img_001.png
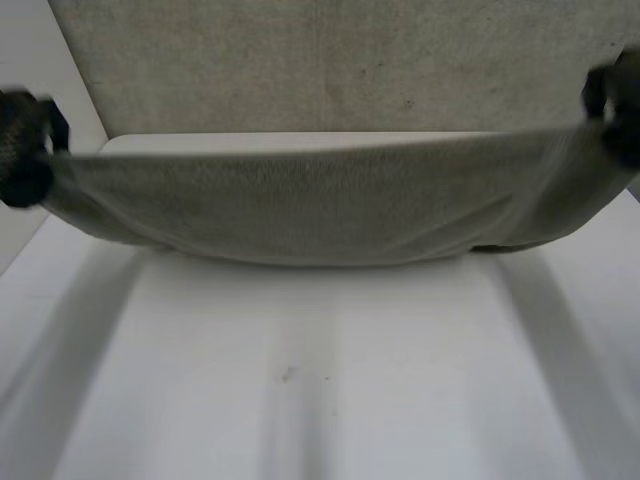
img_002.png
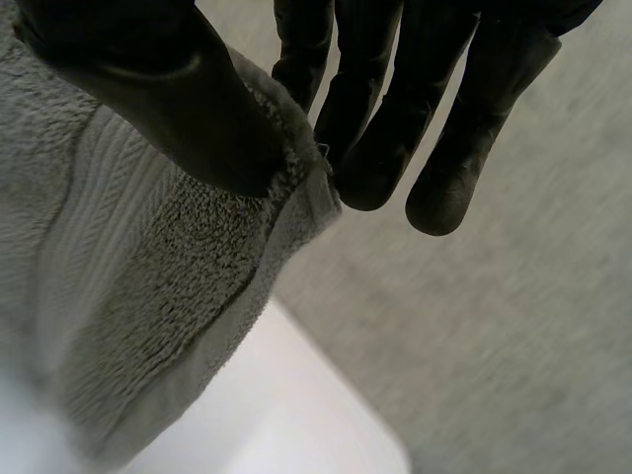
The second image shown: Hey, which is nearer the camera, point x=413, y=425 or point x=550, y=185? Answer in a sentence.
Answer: Of point x=550, y=185 and point x=413, y=425, the one nearer the lens is point x=550, y=185.
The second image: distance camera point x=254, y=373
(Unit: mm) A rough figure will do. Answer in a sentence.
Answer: Point x=254, y=373 sits 574 millimetres from the camera.
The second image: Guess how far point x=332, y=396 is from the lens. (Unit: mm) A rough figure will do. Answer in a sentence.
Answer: From the lens, point x=332, y=396 is about 671 millimetres away.
